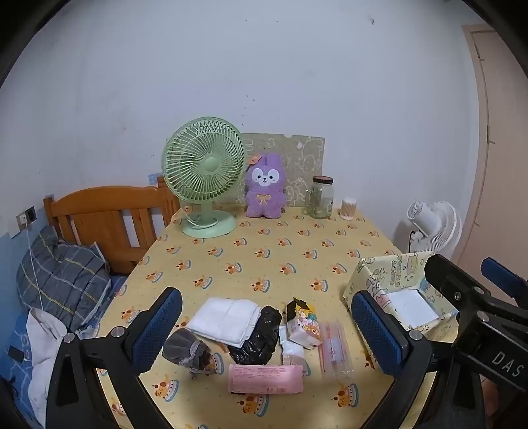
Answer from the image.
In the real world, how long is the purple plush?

22.0 cm

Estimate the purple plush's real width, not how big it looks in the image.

12.5 cm

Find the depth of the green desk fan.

42.1 cm

